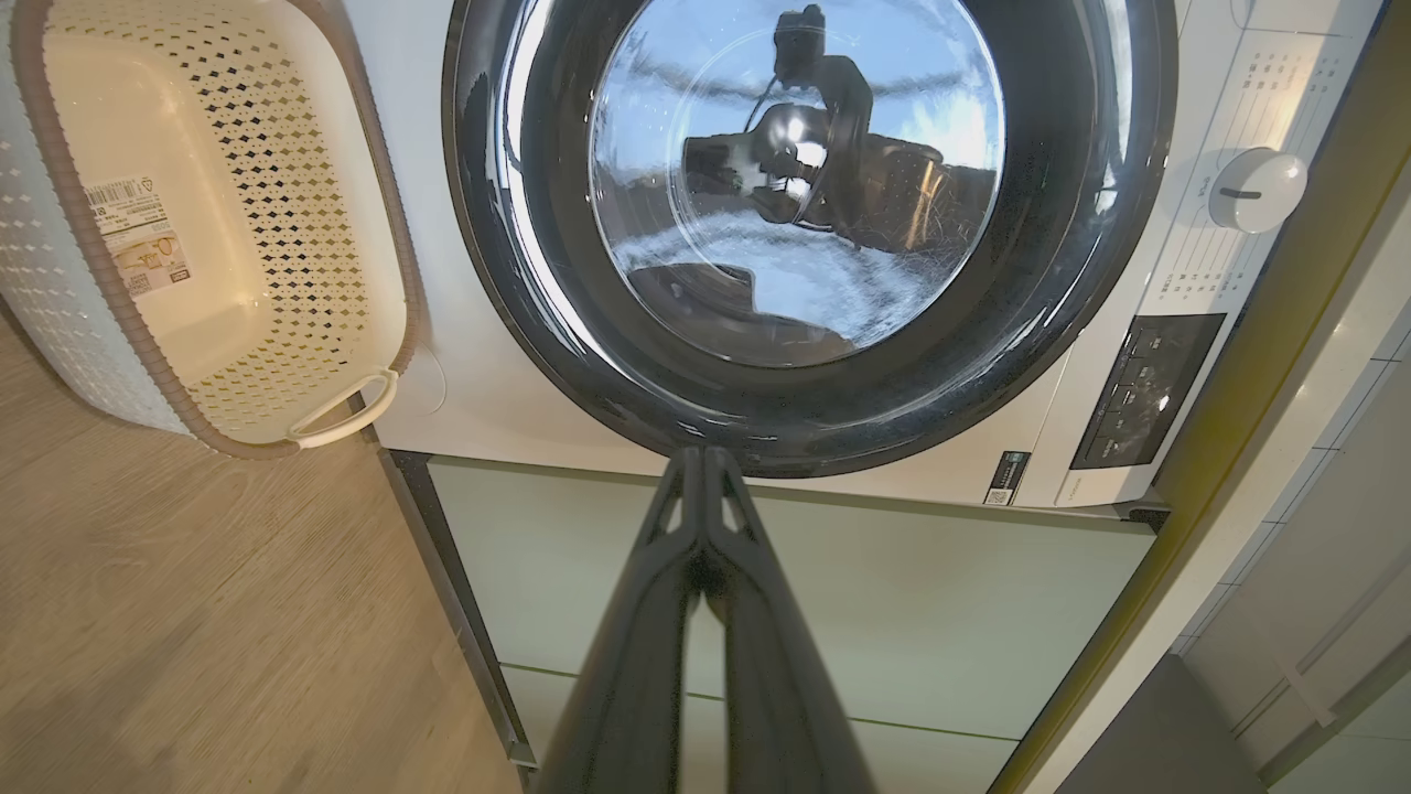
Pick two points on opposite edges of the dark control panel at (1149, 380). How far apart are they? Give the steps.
Real size ≈ 14.8 cm
Edges: (1108, 468), (1181, 314)
Apparent size = √((1181 − 1108)² + (468 − 314)²) = 170 px
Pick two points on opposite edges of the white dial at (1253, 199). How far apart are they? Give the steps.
Real size ≈ 5.7 cm
Edges: (1244, 232), (1270, 148)
Apparent size = √((1270 − 1244)² + (232 − 148)²) = 88 px
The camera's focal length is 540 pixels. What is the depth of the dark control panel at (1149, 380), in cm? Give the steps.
Distance = focal length × real size / apparent size = 540 × 14.8 / 170 = 47.0 cm
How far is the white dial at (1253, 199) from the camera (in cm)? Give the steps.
Distance = focal length × real size / apparent size = 540 × 5.7 / 88 = 35.0 cm
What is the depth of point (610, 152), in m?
0.43
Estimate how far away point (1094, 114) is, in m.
0.34
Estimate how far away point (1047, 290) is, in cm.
38.8
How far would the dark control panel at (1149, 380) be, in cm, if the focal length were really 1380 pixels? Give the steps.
Distance = focal length × real size / apparent size = 1380 × 14.8 / 170 = 120.1 cm
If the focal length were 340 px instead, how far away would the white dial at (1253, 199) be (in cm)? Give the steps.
Distance = focal length × real size / apparent size = 340 × 5.7 / 88 = 22.0 cm
